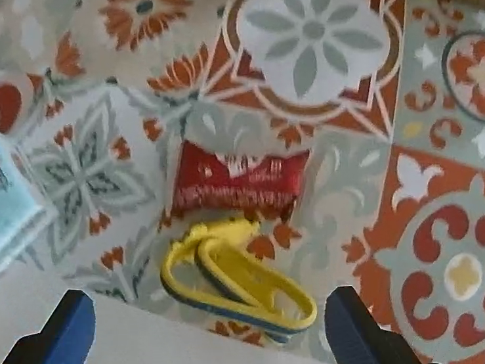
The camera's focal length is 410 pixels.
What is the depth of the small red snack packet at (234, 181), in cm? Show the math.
True size: about 5.2 cm
Edge pixels: (176, 176), (302, 187)
Apparent size = sqrt((302 - 176)^2 + (187 - 176)^2) = 126 px
Distance = focal length * true size / apparent size = 410 * 5.2 / 126 = 16.9 cm
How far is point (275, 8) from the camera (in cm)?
19.0
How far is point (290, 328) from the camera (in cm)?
13.7
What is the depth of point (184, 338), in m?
0.168
